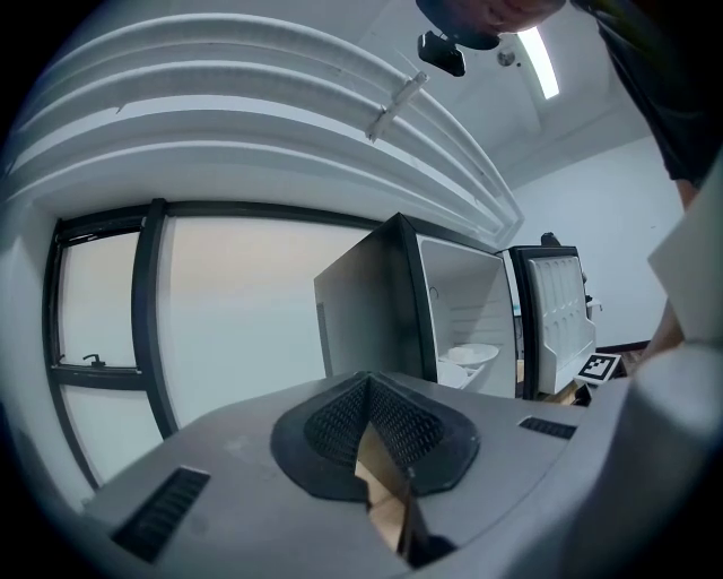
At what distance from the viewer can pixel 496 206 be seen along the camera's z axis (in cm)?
150.1

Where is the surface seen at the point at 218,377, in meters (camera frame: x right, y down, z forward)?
(-0.694, 0.421, 0.612)

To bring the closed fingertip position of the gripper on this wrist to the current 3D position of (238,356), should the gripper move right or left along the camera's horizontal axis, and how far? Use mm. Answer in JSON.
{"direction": "left", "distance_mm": 612}

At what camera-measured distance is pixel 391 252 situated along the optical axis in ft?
0.623

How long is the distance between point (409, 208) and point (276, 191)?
2.876 ft

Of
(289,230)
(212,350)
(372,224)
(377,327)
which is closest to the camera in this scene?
(377,327)

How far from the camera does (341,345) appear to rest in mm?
321

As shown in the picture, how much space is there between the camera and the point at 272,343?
2.553 feet

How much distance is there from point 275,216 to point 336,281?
833 millimetres

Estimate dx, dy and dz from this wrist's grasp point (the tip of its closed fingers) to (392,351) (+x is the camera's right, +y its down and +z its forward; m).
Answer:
(0.026, 0.021, 0.086)

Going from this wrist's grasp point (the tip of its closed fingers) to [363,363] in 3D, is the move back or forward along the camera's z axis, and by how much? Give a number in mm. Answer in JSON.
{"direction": "forward", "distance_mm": 145}

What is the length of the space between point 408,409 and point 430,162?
4.240 ft

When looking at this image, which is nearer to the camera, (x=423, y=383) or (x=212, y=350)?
(x=423, y=383)

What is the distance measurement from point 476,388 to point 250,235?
3.957 ft

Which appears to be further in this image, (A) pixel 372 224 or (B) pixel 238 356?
(A) pixel 372 224

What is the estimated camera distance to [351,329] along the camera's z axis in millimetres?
280

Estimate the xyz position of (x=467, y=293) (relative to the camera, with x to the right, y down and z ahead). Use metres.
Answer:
(0.311, 0.013, 0.471)

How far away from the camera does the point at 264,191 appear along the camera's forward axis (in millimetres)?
748

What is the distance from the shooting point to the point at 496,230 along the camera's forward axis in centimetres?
206.7

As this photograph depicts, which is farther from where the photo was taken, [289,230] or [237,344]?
[289,230]

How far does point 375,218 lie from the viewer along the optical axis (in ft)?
4.011

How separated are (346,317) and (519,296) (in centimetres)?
44.7

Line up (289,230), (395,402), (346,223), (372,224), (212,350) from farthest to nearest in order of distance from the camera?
(372,224) → (346,223) → (289,230) → (212,350) → (395,402)

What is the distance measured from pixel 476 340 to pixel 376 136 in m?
1.009

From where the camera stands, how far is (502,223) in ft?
6.346

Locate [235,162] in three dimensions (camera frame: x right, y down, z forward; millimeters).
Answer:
(-566, -558, 539)

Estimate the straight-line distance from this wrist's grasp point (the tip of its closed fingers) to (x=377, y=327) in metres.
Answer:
0.108
